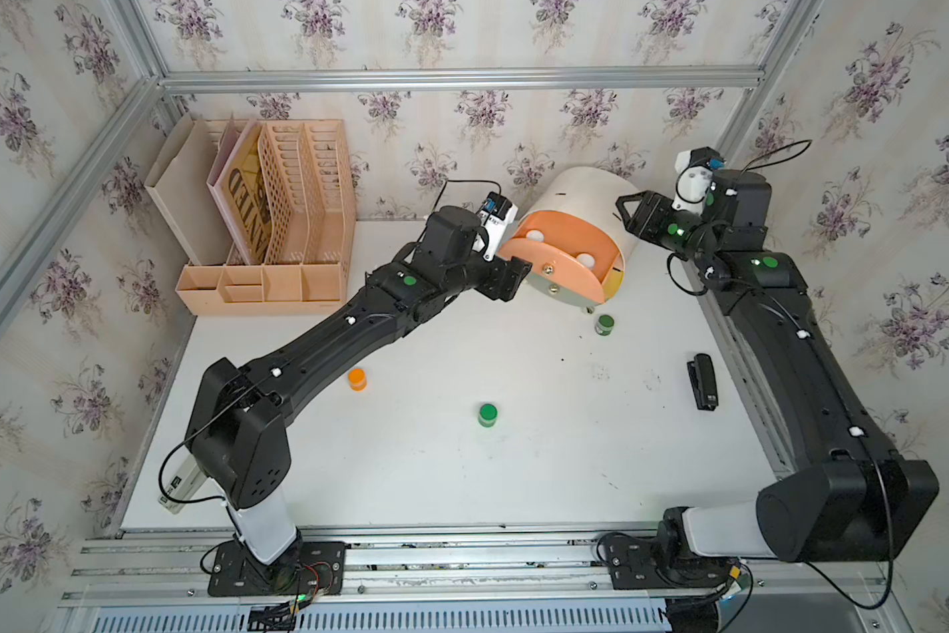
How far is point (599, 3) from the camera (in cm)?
89.9
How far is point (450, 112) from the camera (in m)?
1.059
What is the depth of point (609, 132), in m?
1.100
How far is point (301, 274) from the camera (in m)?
1.013
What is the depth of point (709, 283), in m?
0.561
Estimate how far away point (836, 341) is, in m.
0.840
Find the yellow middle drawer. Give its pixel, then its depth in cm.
(615, 279), 91.7 cm
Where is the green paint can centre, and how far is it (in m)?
(488, 412), 0.876 m
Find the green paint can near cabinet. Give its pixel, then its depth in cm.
(603, 327), 100.1 cm
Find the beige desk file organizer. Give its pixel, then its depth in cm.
(291, 209), 121.7 cm
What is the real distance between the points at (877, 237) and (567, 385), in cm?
55.5
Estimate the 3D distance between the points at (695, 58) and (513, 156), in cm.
41.1
